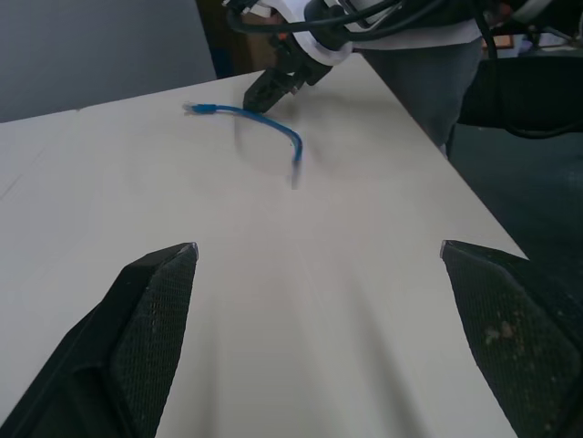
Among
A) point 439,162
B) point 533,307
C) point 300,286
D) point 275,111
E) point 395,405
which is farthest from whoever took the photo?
point 275,111

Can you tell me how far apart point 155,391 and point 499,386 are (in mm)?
71

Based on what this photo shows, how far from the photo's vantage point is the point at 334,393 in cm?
16.4

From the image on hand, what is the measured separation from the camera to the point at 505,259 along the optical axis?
7.7 centimetres

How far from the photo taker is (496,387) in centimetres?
7.5

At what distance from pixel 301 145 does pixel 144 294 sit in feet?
0.936

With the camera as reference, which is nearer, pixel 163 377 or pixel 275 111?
pixel 163 377

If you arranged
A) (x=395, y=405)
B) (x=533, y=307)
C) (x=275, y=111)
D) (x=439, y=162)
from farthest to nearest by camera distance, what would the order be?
(x=275, y=111) > (x=439, y=162) > (x=395, y=405) > (x=533, y=307)

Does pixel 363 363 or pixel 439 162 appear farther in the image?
pixel 439 162

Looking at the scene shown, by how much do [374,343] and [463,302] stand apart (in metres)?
0.099

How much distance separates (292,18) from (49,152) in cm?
32.6

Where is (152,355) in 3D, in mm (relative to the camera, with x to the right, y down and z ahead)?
(-27, 27, 70)

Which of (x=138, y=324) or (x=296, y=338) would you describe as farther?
(x=296, y=338)

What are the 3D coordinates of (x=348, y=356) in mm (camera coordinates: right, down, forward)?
(28, 67, 176)

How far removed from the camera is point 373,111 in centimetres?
37.7

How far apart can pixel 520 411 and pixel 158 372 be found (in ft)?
0.235

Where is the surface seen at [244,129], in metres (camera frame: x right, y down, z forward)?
(-0.049, -0.095, 0.375)

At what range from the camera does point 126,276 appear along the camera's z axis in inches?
2.89

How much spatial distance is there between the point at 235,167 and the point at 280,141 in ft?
0.175

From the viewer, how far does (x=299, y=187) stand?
0.290 meters

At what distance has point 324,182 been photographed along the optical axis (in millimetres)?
291

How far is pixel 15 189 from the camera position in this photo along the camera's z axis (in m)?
0.362

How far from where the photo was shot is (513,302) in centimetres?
7.0
